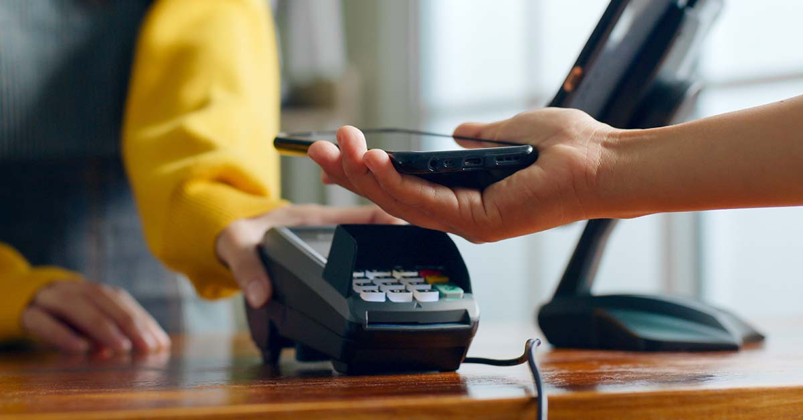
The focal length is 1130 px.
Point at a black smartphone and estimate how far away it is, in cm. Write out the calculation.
Pixel: (434, 160)
Endpoints: (276, 138), (528, 164)
Apparent size = √((528 - 276)² + (164 - 138)²) = 253 px
True size ≈ 13.2 cm
Depth = focal length × true size / apparent size = 1130 × 13.2 / 253 = 59.0 cm
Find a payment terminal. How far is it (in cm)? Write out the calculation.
Pixel: (366, 299)
Endpoints: (245, 305), (477, 308)
Apparent size = √((477 - 245)² + (308 - 305)²) = 232 px
True size ≈ 12.6 cm
Depth = focal length × true size / apparent size = 1130 × 12.6 / 232 = 61.4 cm
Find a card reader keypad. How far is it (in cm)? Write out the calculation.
Pixel: (404, 285)
Endpoints: (352, 283), (462, 288)
Apparent size = √((462 - 352)² + (288 - 283)²) = 110 px
True size ≈ 5.9 cm
Depth = focal length × true size / apparent size = 1130 × 5.9 / 110 = 60.6 cm
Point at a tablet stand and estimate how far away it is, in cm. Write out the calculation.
Pixel: (634, 310)
Endpoints: (637, 348), (642, 108)
Apparent size = √((642 - 637)² + (348 - 108)²) = 240 px
True size ≈ 16.3 cm
Depth = focal length × true size / apparent size = 1130 × 16.3 / 240 = 76.7 cm
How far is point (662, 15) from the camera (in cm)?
73.9
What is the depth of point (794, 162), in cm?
56.6
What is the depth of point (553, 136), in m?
0.614
